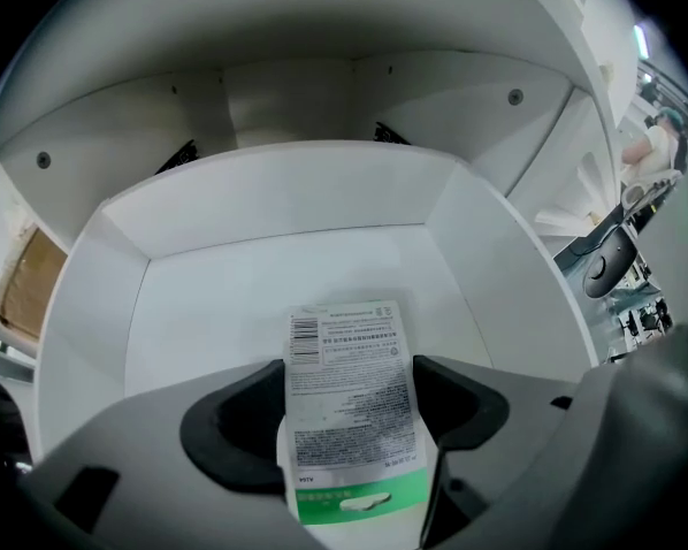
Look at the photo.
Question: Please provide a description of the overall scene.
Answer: A gripper with black-tipped jaws is positioned around a white and green package covered in printed text, above a white open container. Curved white panels with visible screws stand behind the container. At the right edge, a person wearing a head covering and some equipment are visible in the background.

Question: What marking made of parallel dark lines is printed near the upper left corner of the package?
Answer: A barcode

Question: Estimate the distance that separates the packet at 343,343 and pixel 189,230. In centimetres, please. Number only.
Answer: 16.6

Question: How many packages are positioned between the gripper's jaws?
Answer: One package

Question: Which lies at the greater depth: pixel 189,230 or pixel 315,438?
Answer: pixel 189,230

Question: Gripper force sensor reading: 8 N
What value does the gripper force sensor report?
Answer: The gripper force sensor reports 8 N.

Question: Depth of the packet at 343,343 from the viewer? In centimetres, please. Number only.
Answer: 9.8

Question: Say which is nearer to the lens: pixel 354,231 or pixel 348,177.
Answer: pixel 348,177

